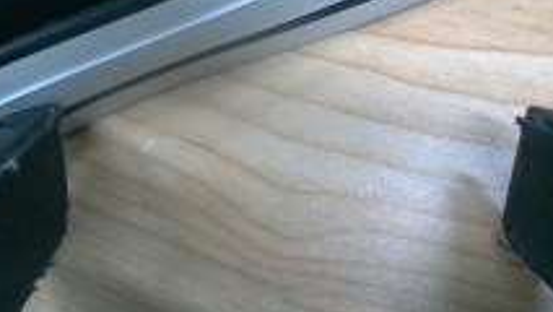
### Pixel column 27, row 237 — depth? Use centimetres. Round it.
7 cm

### Estimate how far from the lens pixel column 388, row 81 is. Use centimetres. Round it.
12 cm

### Give me the range from the camera to pixel column 29, row 149. Use centimetres. Round it.
7 cm

